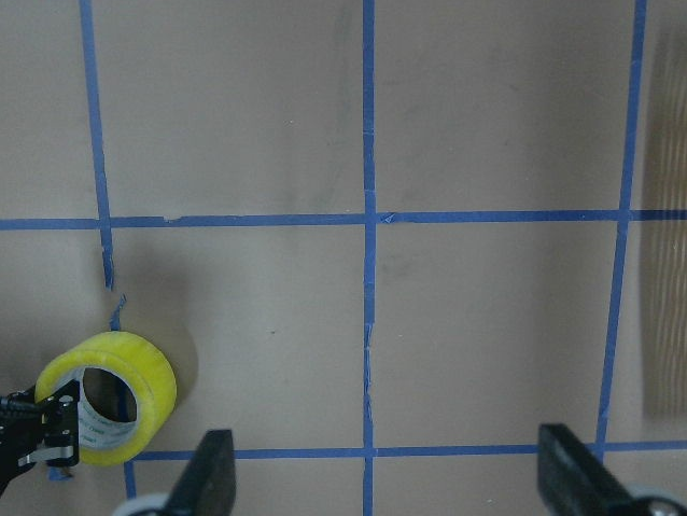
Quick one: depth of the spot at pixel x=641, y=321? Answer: 19.2 inches
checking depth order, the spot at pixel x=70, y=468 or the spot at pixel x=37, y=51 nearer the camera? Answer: the spot at pixel x=37, y=51
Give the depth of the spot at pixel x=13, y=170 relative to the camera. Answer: 17.8 inches
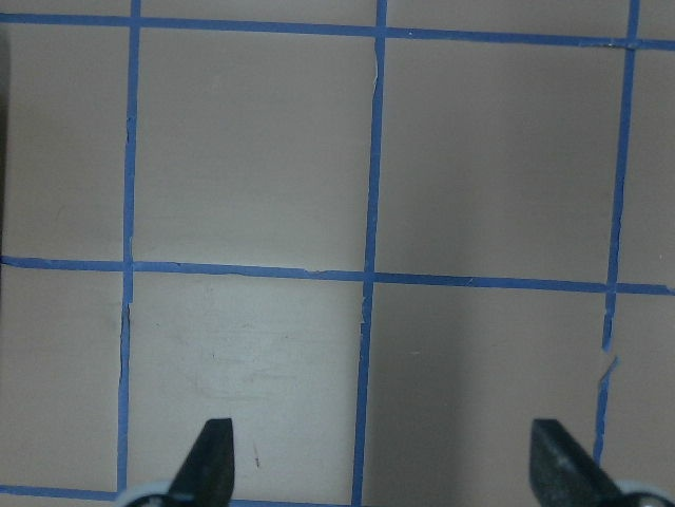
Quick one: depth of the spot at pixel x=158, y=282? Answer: 19.2 inches
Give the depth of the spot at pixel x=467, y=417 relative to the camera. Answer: 19.4 inches
